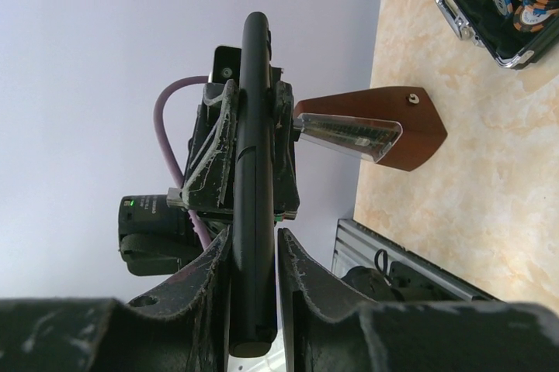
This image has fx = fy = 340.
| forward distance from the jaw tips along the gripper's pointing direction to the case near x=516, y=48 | 242mm. |
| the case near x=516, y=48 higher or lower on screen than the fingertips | Higher. |
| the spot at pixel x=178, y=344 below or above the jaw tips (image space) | Below. |
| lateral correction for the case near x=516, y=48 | Right. |
